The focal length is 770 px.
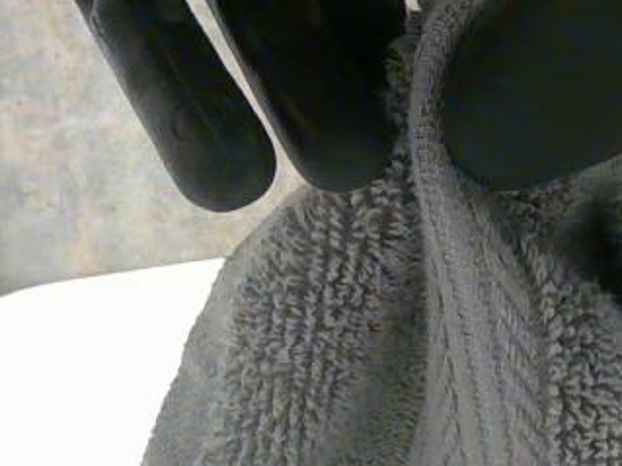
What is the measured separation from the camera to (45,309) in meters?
0.64

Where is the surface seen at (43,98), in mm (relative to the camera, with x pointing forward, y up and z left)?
(656, 110, 213)

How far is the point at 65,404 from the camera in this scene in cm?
48.4

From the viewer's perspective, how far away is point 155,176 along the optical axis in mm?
672

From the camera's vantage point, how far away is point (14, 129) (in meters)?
0.66

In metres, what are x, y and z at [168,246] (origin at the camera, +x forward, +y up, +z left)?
(0.687, -0.011, 0.119)

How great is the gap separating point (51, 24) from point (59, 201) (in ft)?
0.48

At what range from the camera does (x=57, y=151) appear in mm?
668

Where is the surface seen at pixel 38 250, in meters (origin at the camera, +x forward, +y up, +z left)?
(0.690, -0.014, 0.227)

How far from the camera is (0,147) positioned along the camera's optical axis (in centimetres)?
66.7

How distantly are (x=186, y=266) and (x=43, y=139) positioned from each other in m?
0.15

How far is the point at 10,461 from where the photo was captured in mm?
439

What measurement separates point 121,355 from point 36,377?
0.173 feet

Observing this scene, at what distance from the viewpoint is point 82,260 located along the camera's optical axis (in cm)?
69.1

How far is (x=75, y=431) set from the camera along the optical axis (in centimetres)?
45.4
